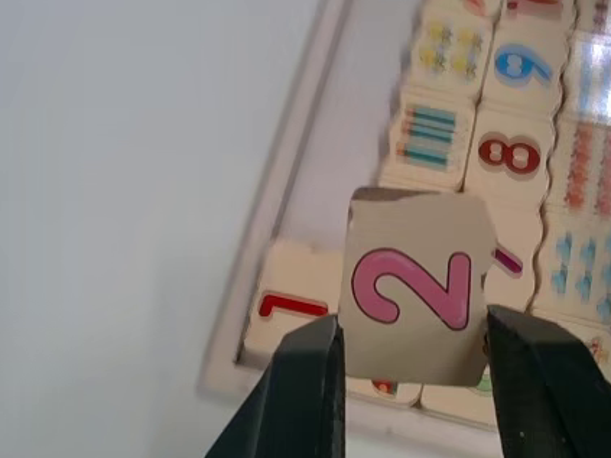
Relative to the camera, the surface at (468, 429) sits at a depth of 15.7cm.
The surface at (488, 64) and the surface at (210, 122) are 10.0cm apart.
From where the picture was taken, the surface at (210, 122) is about 20.3cm away.
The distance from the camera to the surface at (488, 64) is 20.1cm.
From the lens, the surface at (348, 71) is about 20.6cm away.
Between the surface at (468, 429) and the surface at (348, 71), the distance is 12.8cm.
